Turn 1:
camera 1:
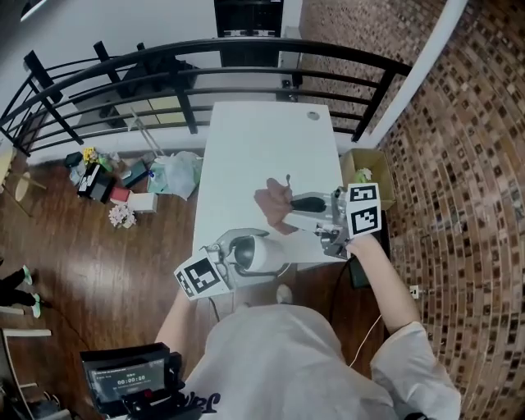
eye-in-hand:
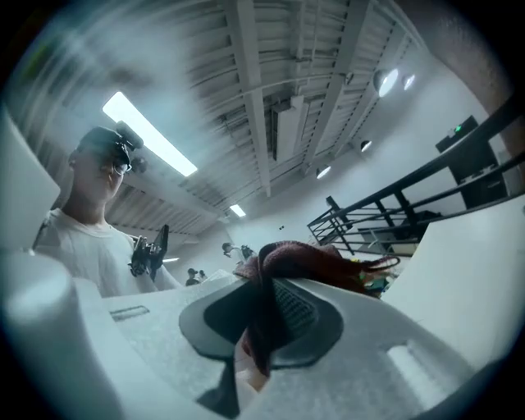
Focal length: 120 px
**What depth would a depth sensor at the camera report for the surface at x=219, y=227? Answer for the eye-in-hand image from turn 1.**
15.6 feet

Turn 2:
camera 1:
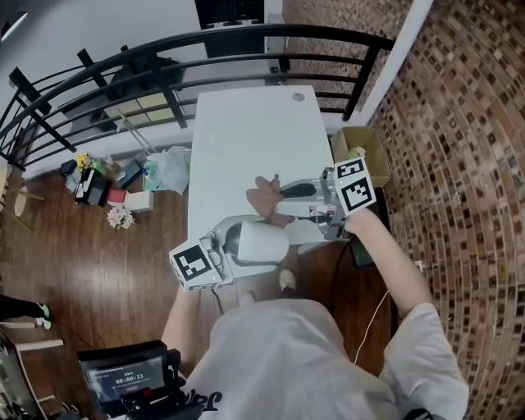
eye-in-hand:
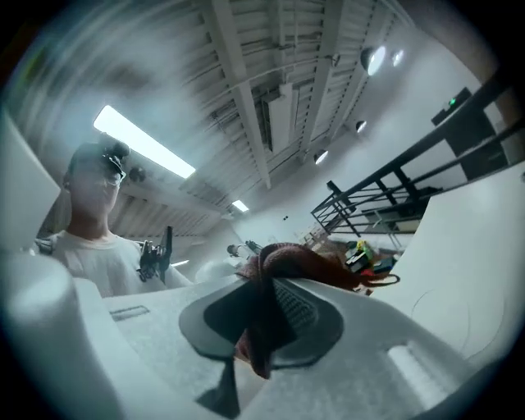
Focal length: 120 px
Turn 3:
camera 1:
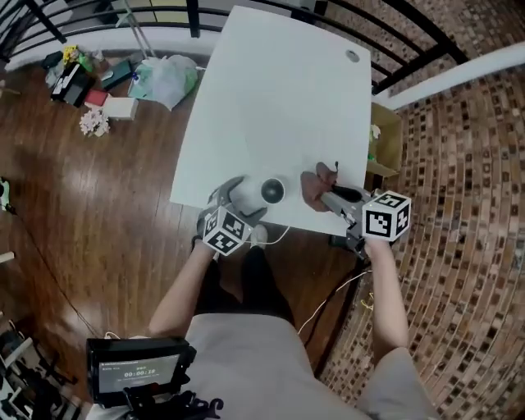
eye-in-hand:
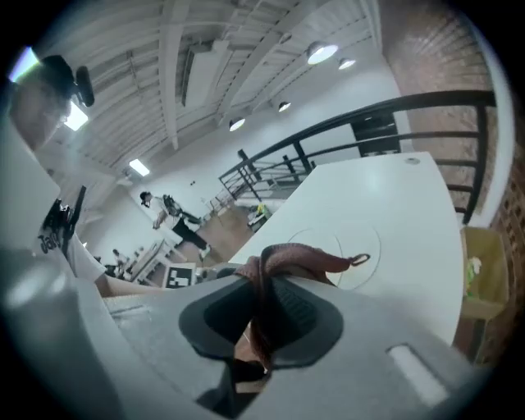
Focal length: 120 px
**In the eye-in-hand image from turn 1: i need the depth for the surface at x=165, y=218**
8.9 feet

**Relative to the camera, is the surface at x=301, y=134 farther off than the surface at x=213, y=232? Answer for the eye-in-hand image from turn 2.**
nope

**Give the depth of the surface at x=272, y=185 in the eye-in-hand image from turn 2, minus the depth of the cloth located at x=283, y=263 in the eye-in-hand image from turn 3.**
15.7 feet

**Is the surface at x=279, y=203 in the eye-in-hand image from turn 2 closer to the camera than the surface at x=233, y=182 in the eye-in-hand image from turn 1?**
nope

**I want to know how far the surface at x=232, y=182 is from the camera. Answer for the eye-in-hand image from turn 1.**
10.7 feet

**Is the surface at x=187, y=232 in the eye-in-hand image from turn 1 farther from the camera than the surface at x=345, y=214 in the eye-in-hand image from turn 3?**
yep

